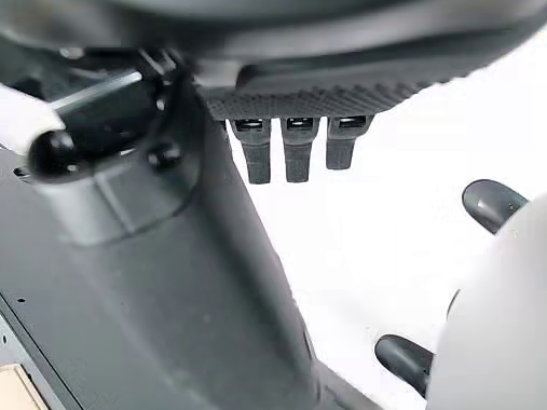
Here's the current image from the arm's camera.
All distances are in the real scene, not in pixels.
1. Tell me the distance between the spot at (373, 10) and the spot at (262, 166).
11.8cm.
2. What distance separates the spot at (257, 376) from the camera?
9.6cm.
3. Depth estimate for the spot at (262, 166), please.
16.8cm.
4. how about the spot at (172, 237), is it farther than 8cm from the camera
No.
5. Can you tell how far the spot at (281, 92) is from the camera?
7.2cm.
